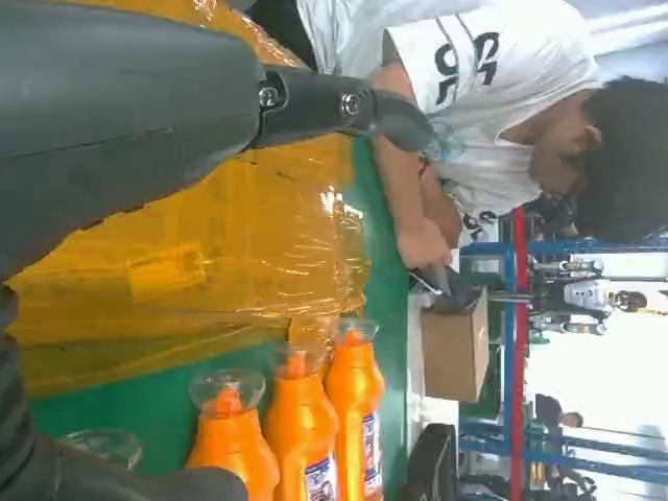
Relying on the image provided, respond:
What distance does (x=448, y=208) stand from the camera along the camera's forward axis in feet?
3.443

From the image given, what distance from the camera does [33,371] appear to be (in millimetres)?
262

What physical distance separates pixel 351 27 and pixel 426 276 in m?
0.508

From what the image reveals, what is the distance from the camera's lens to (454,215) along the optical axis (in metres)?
1.059

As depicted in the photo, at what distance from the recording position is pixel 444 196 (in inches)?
40.84

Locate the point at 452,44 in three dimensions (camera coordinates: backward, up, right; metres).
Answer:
(-0.669, 0.309, 0.178)

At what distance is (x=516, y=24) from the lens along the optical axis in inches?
27.15

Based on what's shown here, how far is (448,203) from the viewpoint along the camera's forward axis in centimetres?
104.5

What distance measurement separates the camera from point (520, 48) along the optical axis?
700 mm

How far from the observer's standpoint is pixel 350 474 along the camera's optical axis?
53.0 cm

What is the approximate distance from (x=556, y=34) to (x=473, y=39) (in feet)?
0.468

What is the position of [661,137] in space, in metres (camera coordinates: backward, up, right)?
(-0.622, 0.159, 0.459)

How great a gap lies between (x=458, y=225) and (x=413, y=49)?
0.504 m

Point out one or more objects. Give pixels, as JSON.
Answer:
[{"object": "crinkled yellow sheet", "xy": [197, 262]}]
